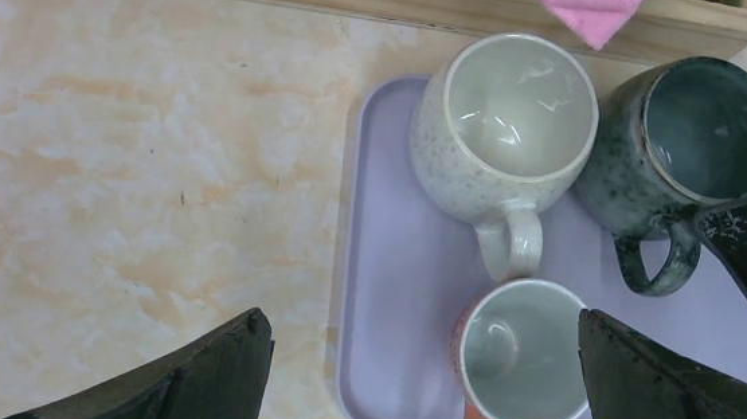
Question: Is the orange cup at (523, 356) inside 7.5 centimetres of the manipulator's finger tips?
Answer: No.

